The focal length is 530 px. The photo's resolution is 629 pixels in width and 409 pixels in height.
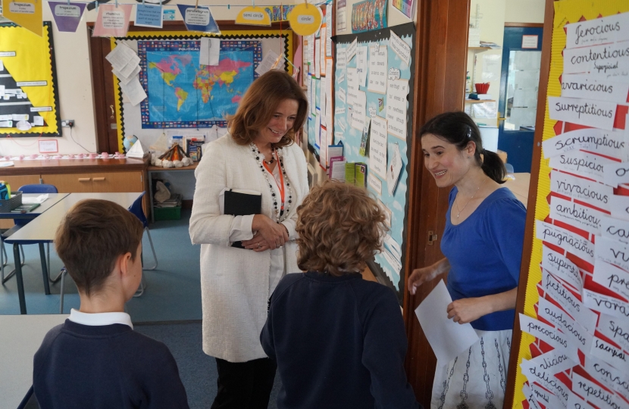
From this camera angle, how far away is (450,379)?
1675mm

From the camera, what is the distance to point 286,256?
2.00 meters

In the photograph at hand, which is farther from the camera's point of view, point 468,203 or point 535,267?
point 468,203

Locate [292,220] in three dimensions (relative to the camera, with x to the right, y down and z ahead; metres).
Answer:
(-0.08, 0.06, 1.93)

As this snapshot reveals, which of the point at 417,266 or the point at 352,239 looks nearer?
the point at 352,239

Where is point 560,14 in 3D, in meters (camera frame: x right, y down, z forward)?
(0.47, -0.37, 1.01)

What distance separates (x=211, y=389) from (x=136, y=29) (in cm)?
427

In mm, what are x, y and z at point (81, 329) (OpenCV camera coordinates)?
(-492, 263, 1114)

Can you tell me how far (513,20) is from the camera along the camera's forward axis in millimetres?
6141

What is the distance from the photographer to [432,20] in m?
1.71

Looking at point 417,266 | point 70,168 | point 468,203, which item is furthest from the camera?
point 70,168

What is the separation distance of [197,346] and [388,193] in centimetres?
167

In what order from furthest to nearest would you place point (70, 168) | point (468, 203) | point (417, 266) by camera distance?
point (70, 168) → point (417, 266) → point (468, 203)

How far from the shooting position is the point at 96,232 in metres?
1.13

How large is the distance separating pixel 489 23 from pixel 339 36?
2913 millimetres

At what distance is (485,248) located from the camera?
154cm

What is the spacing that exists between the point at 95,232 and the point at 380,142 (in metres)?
1.42

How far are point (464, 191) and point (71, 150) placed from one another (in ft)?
17.0

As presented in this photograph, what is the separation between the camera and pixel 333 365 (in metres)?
1.25

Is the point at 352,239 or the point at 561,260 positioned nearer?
the point at 561,260

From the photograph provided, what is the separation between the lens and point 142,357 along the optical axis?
1.11 m

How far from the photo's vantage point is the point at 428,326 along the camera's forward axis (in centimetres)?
168

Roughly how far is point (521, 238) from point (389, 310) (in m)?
0.47
